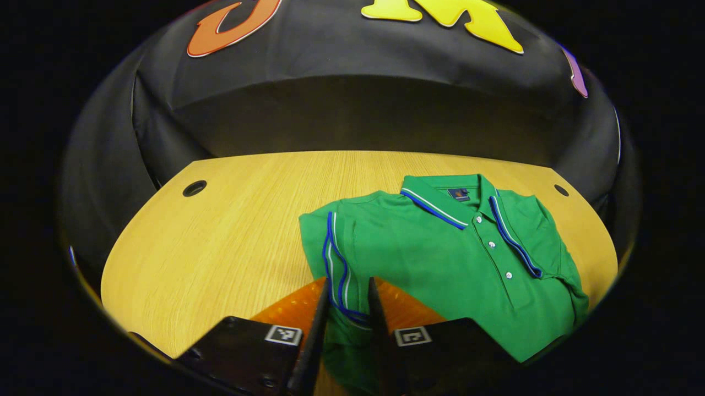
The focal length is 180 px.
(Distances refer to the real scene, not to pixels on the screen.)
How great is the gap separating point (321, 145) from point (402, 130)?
0.158m

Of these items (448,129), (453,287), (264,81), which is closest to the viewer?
(453,287)

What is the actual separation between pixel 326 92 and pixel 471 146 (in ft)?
1.069

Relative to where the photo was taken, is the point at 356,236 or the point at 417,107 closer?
the point at 356,236

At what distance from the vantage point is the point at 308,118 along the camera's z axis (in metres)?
0.274

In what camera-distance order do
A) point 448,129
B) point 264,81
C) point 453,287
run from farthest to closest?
point 448,129 → point 264,81 → point 453,287

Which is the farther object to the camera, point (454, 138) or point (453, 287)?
point (454, 138)

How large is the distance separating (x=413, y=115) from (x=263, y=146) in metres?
0.302

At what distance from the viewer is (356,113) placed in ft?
0.878

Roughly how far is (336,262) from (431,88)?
1.090 feet

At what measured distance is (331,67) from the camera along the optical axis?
0.660 ft

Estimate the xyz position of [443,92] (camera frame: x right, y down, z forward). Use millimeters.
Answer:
(163, -217, 224)

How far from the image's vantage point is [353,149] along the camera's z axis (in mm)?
335

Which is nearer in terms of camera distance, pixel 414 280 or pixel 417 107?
pixel 414 280

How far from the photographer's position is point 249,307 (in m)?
0.127

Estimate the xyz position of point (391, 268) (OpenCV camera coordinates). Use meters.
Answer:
(0.039, 0.075, 0.154)

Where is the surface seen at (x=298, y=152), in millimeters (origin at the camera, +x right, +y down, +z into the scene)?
(-107, -111, 339)

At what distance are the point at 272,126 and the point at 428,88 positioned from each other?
29.3 centimetres

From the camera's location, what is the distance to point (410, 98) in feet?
0.795

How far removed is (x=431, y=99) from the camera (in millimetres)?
240

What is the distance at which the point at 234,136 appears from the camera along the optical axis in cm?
29.2

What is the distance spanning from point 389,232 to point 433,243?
0.052m

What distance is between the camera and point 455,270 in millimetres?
145
